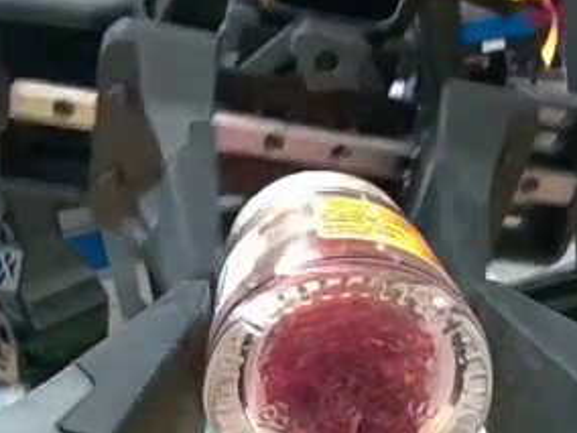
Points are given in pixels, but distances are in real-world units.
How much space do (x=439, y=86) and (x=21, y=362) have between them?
1.415ft

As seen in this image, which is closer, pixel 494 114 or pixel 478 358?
pixel 478 358

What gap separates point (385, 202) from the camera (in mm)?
116

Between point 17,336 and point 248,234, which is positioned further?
point 17,336

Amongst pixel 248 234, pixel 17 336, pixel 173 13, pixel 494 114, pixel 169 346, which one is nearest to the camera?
pixel 169 346

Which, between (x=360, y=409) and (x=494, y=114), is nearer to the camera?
(x=360, y=409)

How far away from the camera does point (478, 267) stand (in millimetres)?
137

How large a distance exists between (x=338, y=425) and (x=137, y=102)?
0.106 metres

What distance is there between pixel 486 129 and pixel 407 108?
0.100 ft

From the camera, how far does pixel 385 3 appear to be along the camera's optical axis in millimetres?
194

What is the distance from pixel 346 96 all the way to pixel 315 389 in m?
0.122

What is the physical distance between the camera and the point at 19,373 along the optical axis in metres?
0.508

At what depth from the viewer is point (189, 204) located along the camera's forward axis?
0.135 m

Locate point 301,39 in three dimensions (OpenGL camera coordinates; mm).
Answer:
(4, 50, -187)

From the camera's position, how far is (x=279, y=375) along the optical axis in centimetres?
8.6

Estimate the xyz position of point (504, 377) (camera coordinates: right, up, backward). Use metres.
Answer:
(0.029, -0.022, -0.090)

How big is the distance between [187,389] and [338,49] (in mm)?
131

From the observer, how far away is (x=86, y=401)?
0.066 meters

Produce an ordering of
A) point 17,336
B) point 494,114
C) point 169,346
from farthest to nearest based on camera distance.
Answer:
1. point 17,336
2. point 494,114
3. point 169,346

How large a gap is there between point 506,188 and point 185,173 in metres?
0.091

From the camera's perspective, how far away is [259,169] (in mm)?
194

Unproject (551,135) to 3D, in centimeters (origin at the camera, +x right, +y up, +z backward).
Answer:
(8.1, 2.5, -20.2)

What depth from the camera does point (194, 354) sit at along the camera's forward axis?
8.4 centimetres
